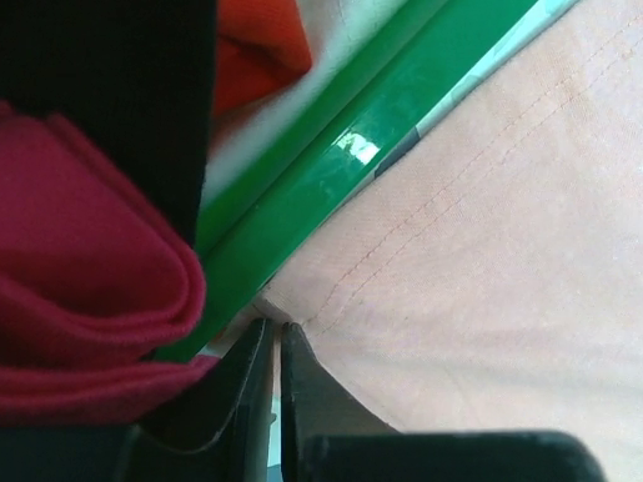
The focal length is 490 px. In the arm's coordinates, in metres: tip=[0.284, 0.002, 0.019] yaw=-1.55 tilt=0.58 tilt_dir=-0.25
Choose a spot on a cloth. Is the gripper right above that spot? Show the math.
Cloth: pixel (41, 275)
Going straight down, the gripper lands at: (272, 318)
Offset right in the picture: about -0.038 m
Offset up in the picture: about 0.046 m
Picture right, in the arm's axes = (cos(yaw), sin(yaw)) = (cos(-1.55), sin(-1.55)) = (0.021, -1.000)
Picture up, in the arm's axes = (-sin(yaw), cos(yaw)) = (1.000, 0.021)
Move = offset right * picture right + offset up * picture up = -0.038 * (0.021, -1.000) + 0.046 * (1.000, 0.021) = (0.045, 0.039) m
New position = tip + move = (0.284, 0.002) + (0.045, 0.039) = (0.329, 0.041) m
Length of the move = sqrt(0.045^2 + 0.039^2) = 0.060 m
Lined up (within 0.02 m)? 0.060 >= 0.02, so no
